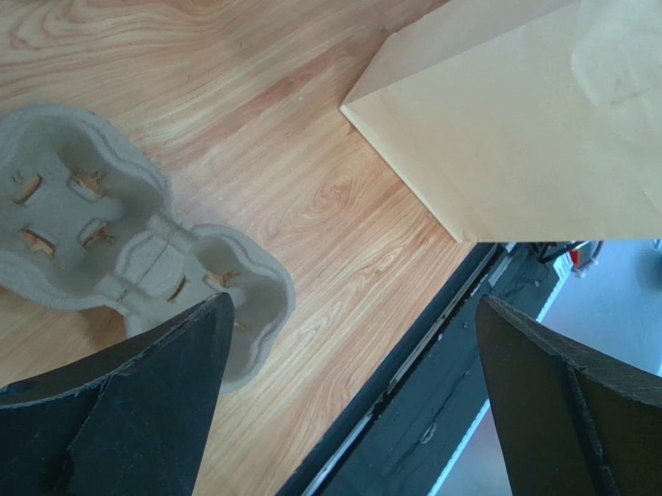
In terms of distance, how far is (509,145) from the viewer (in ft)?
1.126

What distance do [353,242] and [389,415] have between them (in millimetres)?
181

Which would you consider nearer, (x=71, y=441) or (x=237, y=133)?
(x=71, y=441)

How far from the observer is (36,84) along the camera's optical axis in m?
0.293

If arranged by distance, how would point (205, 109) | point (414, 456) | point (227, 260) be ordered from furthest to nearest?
point (414, 456), point (205, 109), point (227, 260)

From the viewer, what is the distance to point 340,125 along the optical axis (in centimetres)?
42.4

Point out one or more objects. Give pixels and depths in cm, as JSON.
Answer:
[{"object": "pulp cup carrier", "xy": [105, 242], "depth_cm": 29.9}]

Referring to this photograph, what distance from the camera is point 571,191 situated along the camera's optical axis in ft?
1.124

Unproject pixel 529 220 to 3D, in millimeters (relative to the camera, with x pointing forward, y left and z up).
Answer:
(400, -183, 25)

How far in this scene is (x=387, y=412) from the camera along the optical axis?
0.452 meters

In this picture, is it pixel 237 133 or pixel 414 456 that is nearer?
pixel 237 133

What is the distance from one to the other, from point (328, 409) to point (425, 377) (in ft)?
0.412

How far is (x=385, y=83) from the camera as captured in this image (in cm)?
37.6

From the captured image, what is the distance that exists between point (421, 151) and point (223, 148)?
177mm

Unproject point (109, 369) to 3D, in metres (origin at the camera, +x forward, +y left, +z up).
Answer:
(0.087, 0.042, -0.023)

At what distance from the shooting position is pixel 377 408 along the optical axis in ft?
1.474

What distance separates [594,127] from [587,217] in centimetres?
9.1

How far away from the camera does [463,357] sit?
515 mm
